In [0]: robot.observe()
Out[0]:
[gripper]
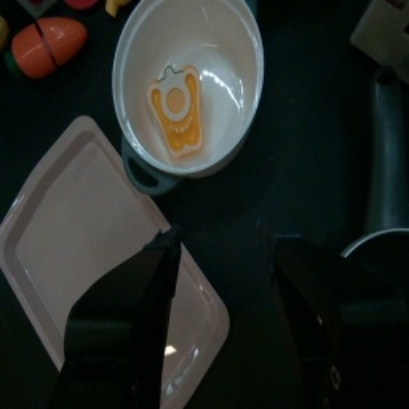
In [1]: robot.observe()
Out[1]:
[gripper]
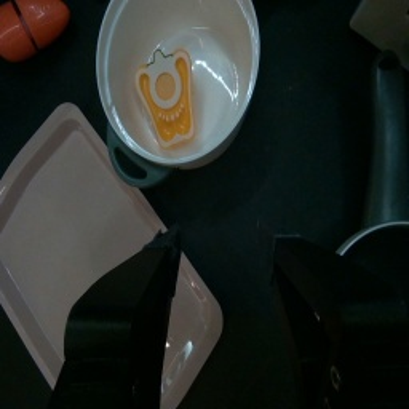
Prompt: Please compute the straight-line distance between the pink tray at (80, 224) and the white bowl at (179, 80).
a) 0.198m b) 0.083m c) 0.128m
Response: c)

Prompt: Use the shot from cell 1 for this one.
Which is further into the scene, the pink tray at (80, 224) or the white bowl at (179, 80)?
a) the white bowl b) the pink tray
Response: b)

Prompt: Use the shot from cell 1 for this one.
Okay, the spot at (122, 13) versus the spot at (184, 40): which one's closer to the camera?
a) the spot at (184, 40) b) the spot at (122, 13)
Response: b)

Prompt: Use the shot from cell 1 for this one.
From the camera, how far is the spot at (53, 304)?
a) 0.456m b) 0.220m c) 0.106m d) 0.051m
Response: b)

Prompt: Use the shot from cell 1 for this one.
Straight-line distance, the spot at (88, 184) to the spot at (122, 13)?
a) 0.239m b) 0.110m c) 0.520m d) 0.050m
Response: b)

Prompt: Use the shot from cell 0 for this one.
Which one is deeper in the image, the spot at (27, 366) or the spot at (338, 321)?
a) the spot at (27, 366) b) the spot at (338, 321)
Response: a)

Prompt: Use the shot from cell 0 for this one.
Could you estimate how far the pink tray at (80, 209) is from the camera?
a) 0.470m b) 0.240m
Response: b)

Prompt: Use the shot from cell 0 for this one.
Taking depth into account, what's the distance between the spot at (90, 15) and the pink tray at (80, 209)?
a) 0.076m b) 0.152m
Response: b)

